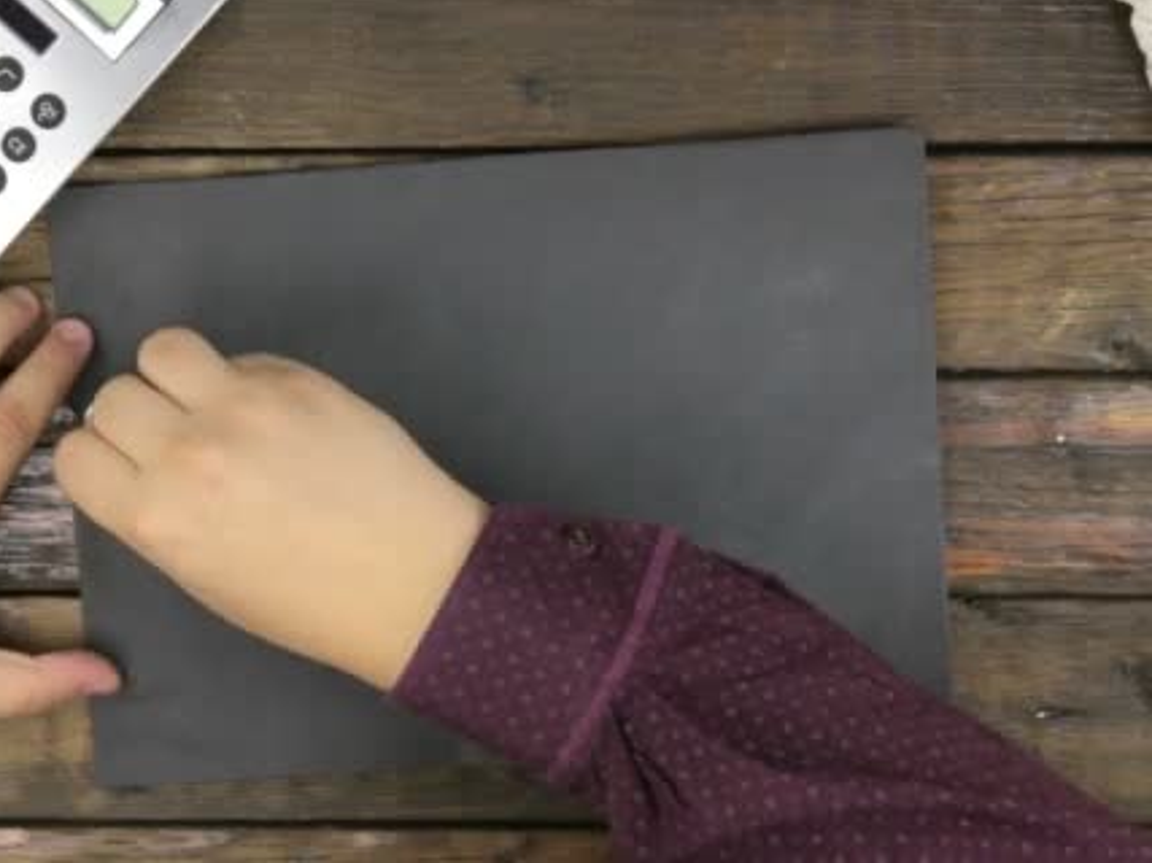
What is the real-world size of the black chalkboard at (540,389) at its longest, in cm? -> I make the black chalkboard at (540,389) about 29 centimetres.
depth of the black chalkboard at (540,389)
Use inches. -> The camera is 34 inches from the black chalkboard at (540,389).
